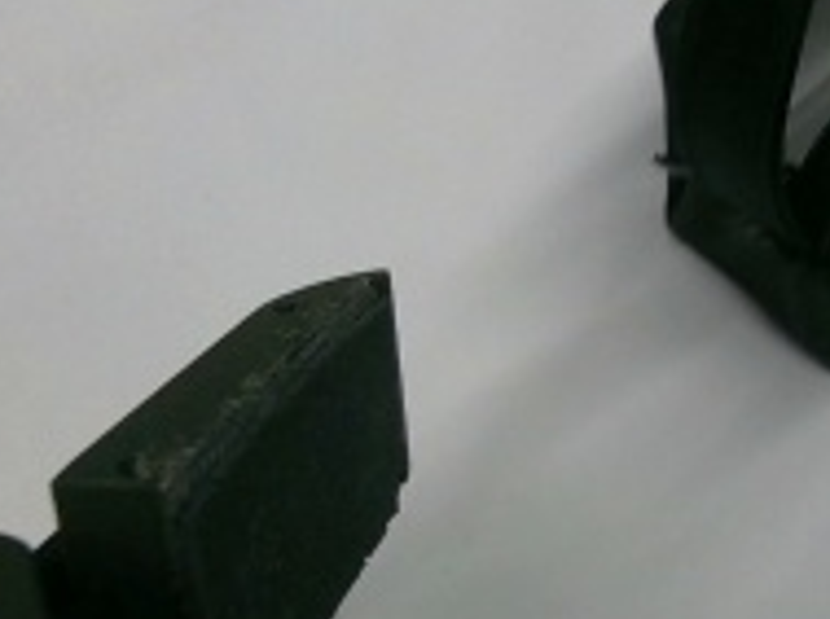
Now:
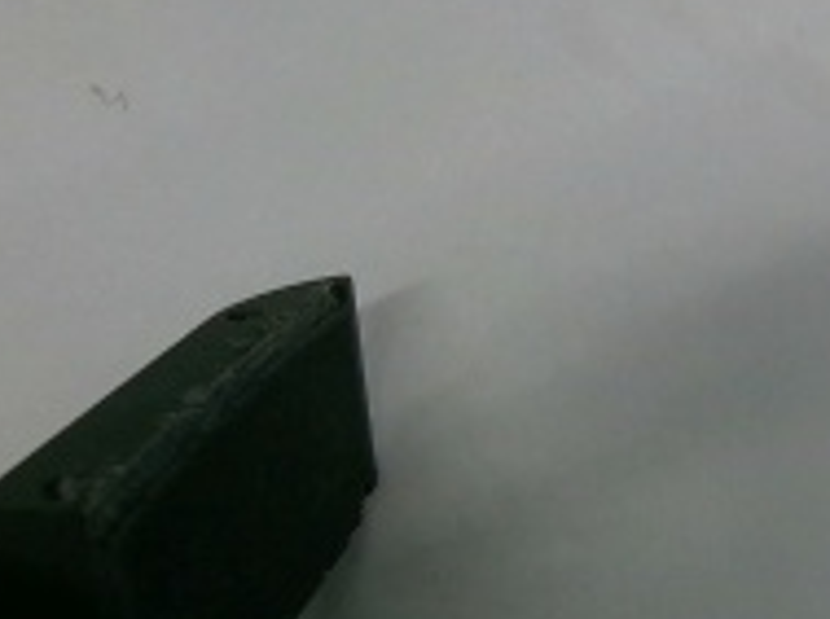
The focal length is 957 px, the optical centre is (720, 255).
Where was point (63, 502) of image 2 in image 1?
on the gripper
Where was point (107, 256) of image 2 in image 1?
out of view
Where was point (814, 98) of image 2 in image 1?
out of view
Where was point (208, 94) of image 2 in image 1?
out of view
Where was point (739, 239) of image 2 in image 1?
out of view
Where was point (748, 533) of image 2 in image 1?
out of view
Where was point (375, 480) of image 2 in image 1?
on the gripper
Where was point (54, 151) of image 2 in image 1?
out of view
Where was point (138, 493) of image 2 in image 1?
on the gripper
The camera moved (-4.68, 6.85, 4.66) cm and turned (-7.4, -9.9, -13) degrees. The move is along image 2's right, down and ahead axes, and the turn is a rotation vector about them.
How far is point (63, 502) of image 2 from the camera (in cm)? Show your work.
Match in image 1: it moves with the camera, so can't triangulate
Depth by eye ≈ 5.5 cm
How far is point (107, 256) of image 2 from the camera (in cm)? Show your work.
Match in image 1: out of view, so can't triangulate
Depth by eye ≈ 11.8 cm
